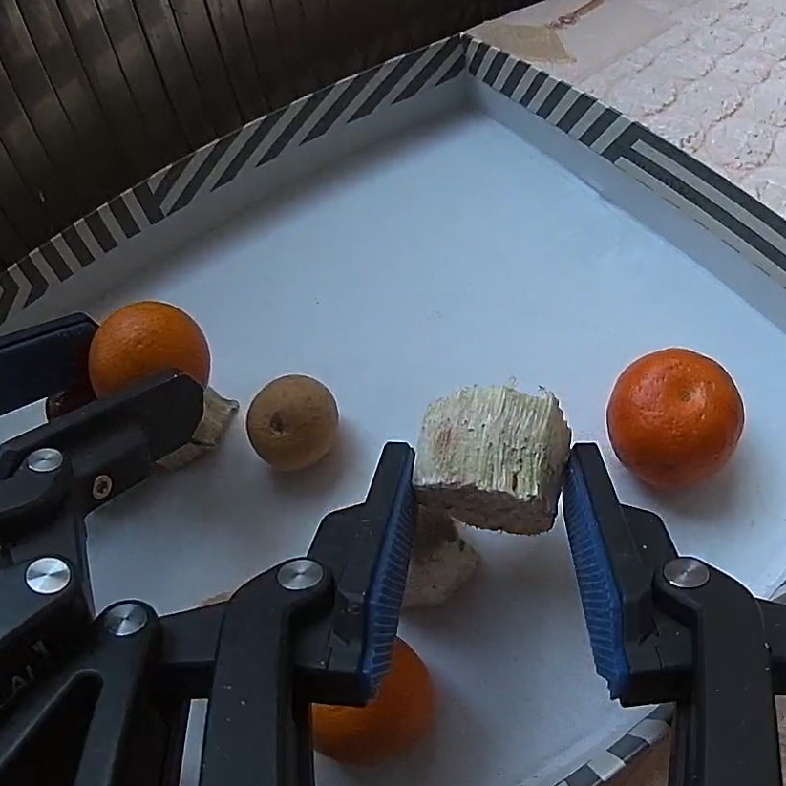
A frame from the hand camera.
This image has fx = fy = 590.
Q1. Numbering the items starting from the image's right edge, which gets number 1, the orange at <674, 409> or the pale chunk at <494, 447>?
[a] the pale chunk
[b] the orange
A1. b

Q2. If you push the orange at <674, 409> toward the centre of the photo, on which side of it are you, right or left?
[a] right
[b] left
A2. a

